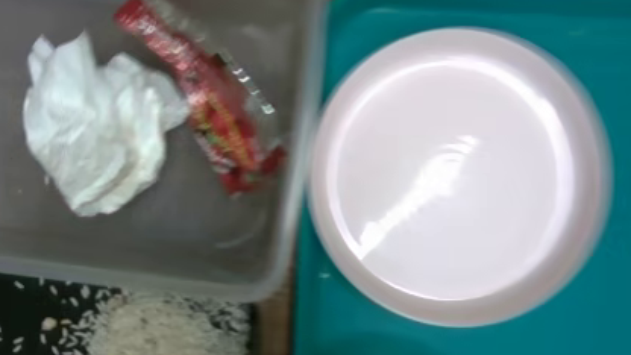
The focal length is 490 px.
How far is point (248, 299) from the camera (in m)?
0.23
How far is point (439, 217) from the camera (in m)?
0.32
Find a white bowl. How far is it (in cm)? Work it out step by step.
Position in the image: (461, 178)
Opposite edges: (441, 323), (480, 31)
Size in pixels = sqrt((480 - 441)^2 + (323 - 31)^2) = 295 px
Real size: about 18.1 cm
Distance from the camera = focal length * real size / size in pixels = 490 * 18.1 / 295 = 30.1 cm
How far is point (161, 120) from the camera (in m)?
0.30
